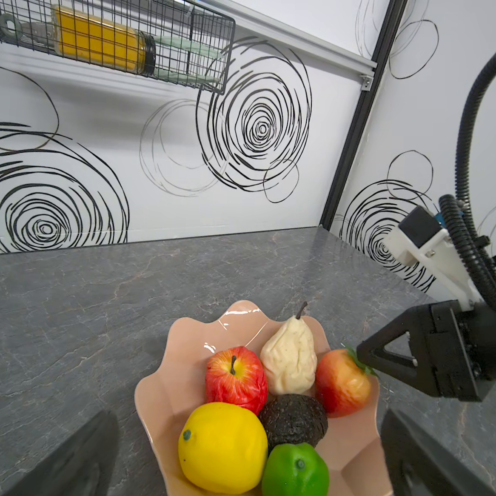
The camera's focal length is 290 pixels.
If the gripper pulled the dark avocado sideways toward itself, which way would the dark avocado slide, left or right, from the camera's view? left
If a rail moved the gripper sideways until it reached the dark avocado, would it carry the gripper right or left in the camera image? right
